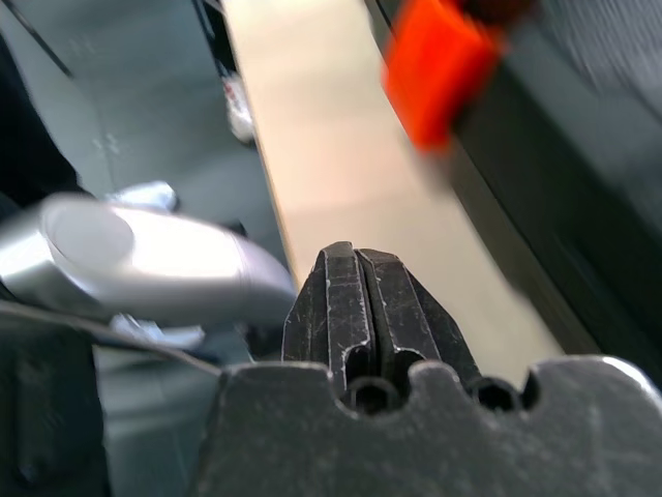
What is the distance between the camera and point [297, 305]? approximately 74 mm
Tell me how far into the scene point [455, 117] sits, measured from the camera. approximately 118 mm
depth of point [599, 103] relative to point [631, 436], how much more approximately 53 mm
From where this photo was taken, how far away is point [506, 127]? approximately 113 mm
Tell me which of point [28, 315] and point [256, 367] is more distant from the lens. point [28, 315]
